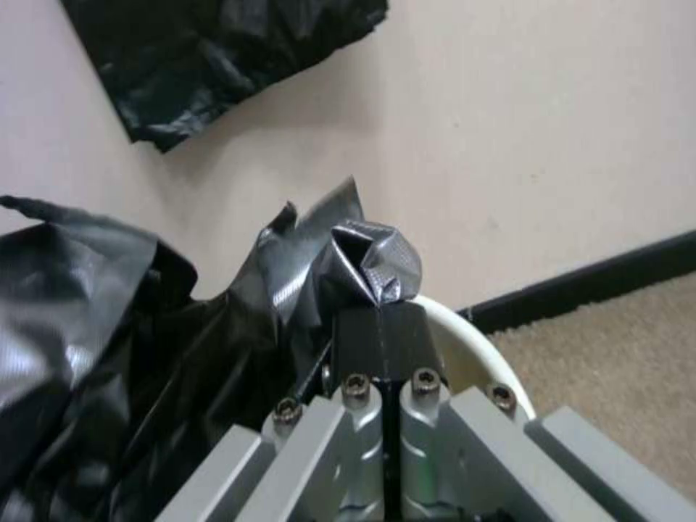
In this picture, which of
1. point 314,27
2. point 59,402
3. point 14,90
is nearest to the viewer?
point 59,402

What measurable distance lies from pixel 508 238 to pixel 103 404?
0.483 metres

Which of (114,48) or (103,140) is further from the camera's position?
(103,140)

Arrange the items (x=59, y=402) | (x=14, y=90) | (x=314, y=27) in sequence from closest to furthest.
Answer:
1. (x=59, y=402)
2. (x=314, y=27)
3. (x=14, y=90)

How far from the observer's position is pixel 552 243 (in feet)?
1.630

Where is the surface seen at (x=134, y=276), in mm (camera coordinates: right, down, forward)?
(-100, 5, 162)

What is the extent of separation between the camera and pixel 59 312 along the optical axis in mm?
147

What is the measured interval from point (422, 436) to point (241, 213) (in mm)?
435

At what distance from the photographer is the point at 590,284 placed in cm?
51.4

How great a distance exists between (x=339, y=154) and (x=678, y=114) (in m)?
0.414

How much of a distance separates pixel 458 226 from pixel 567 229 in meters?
0.152

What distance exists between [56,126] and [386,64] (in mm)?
414

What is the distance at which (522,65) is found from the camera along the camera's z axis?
404mm

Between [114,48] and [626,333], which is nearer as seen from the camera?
[114,48]

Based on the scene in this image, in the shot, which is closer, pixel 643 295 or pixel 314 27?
pixel 314 27

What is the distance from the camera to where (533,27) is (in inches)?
15.28

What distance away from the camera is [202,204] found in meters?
0.478

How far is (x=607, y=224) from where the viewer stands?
0.484 m

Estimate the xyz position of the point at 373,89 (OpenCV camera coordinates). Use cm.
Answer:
(2.9, -15.4, 41.9)

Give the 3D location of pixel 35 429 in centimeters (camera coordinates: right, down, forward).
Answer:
(-12.3, 4.9, 13.6)

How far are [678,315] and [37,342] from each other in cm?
65.0

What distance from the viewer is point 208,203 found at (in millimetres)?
477

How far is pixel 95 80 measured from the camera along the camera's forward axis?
414 mm
